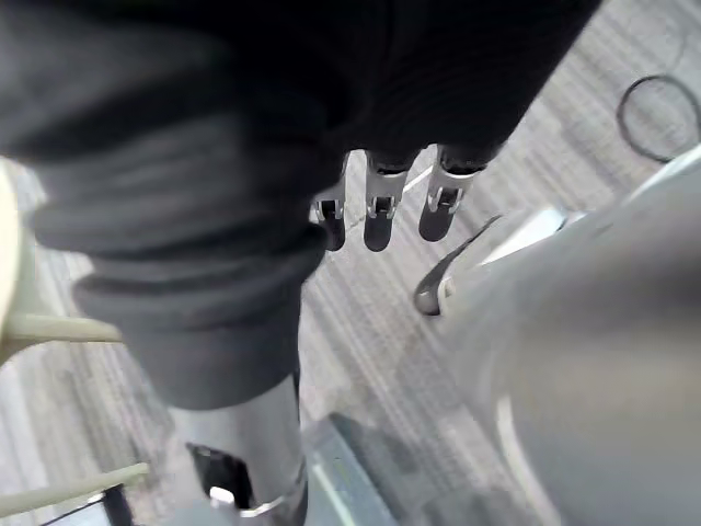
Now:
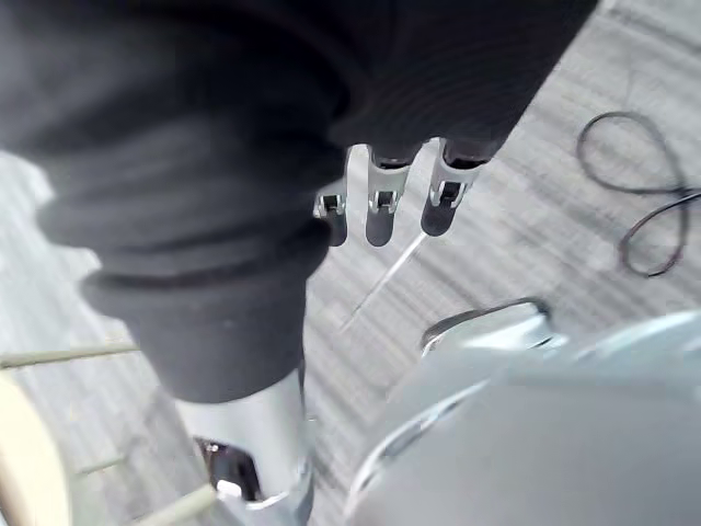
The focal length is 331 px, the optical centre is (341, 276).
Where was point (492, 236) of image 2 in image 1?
[515, 173]
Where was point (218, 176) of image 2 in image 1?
on the gripper
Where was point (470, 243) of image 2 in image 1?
[492, 177]
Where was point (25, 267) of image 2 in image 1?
hidden
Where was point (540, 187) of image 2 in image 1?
[573, 135]
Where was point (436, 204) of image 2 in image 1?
on the gripper
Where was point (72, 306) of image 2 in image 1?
hidden
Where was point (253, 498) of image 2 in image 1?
on the gripper
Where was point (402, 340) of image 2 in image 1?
[400, 261]
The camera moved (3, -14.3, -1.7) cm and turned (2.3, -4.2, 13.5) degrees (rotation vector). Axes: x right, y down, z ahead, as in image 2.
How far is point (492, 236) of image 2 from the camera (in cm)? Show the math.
Same point in image 1: (515, 173)
Lens distortion: small
Without the rotation = (515, 173) rotated by (-2.3, 4.2, -13.5) degrees = (516, 142)
Parallax in y = 142 - 236 = -94 px
Pixels from centre = 142 - 276 = -134 px
Depth = (focal length * move down - pixels from centre * move ahead) / parallax = (331 * (-14.3) - (-134) * (-1.7)) / (-94) = (-4733.3 - 227.8) / (-94) = -4961.1 / (-94) = 52.8 cm
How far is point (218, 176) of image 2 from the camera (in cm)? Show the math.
Same point in image 1: it moves with the camera, so can't triangulate
Estimated depth ~ 4.7 cm
